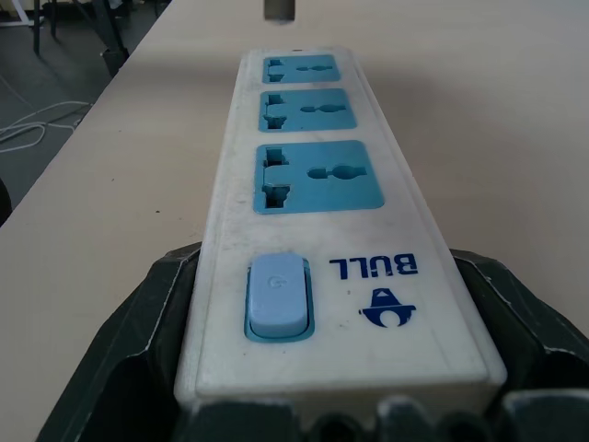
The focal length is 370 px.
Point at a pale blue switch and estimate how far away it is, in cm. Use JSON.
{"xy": [275, 294], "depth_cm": 6.7}
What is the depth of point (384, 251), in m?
0.075
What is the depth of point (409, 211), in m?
0.084
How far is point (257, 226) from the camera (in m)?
0.082
